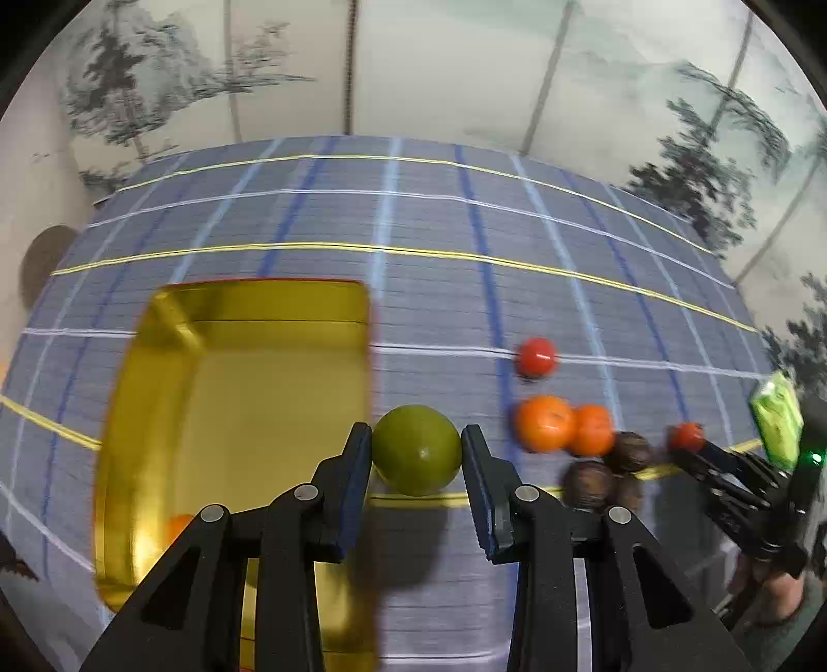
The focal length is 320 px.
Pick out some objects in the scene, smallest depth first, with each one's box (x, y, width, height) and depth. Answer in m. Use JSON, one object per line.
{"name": "orange fruit", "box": [514, 395, 61, 57], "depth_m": 0.186}
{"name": "orange fruit", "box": [570, 404, 44, 53], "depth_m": 0.188}
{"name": "gold rectangular tray", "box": [94, 279, 280, 391], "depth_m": 0.198}

